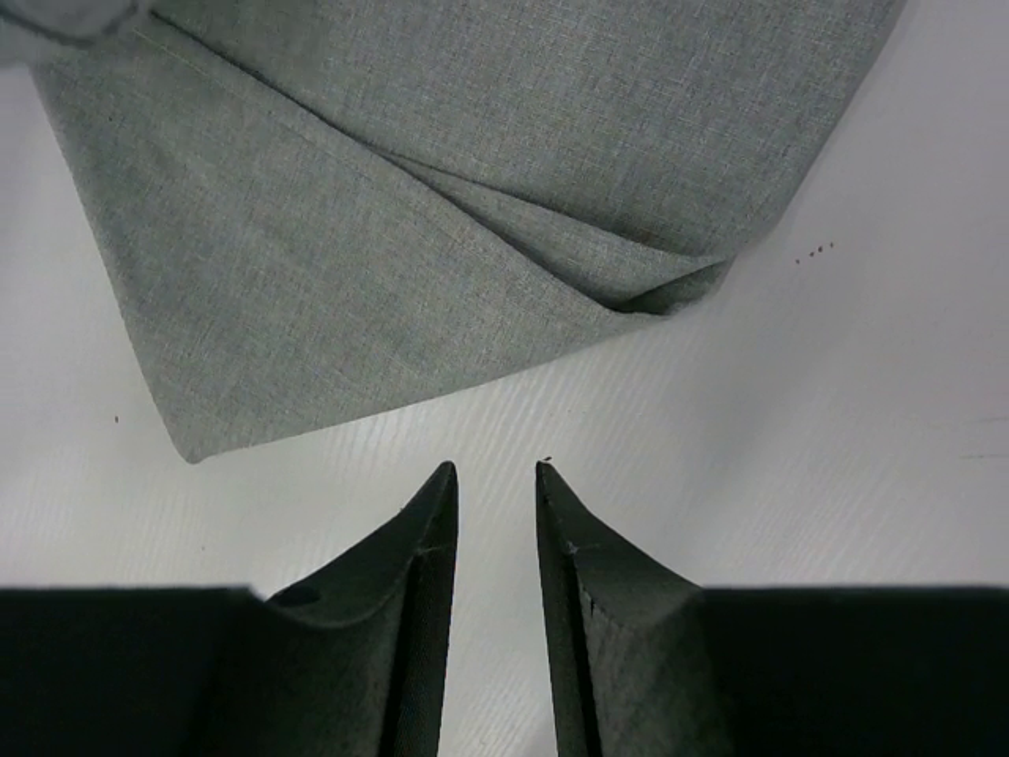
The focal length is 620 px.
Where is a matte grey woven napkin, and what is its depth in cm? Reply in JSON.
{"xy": [363, 205], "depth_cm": 26.2}
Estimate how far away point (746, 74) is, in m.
0.214
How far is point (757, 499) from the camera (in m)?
0.254
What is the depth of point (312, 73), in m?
0.253
